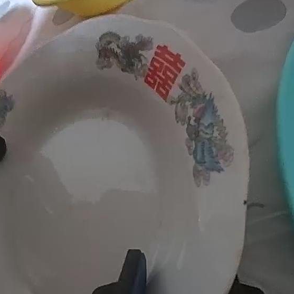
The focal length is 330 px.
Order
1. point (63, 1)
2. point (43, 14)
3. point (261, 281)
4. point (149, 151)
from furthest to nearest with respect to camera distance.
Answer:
point (43, 14), point (63, 1), point (149, 151), point (261, 281)

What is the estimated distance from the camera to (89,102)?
0.18 m

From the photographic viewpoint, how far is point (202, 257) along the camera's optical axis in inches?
3.86

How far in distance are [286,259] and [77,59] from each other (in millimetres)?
146

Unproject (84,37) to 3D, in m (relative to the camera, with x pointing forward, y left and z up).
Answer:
(0.171, 0.035, 0.060)

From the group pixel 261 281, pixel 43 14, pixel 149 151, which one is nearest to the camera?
pixel 261 281

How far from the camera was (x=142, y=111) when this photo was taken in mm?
156

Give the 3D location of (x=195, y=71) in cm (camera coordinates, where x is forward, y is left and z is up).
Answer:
(12.4, -1.9, 3.0)

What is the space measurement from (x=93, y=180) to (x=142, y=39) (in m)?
0.07

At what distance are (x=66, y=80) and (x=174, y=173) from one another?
9.1 cm

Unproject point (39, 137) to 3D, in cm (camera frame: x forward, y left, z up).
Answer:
(19.6, 6.7, 0.7)

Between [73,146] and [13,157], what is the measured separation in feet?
0.16

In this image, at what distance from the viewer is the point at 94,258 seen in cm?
15.3

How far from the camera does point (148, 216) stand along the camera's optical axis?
5.64 inches

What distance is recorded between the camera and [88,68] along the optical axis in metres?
0.17

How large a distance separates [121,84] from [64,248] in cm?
9.0

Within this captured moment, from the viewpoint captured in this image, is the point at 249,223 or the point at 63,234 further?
the point at 63,234

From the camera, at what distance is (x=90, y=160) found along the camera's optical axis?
0.17m

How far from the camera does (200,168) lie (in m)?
0.12

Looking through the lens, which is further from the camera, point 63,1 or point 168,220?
point 63,1

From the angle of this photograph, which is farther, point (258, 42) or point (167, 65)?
point (258, 42)

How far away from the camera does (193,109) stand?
12.6cm
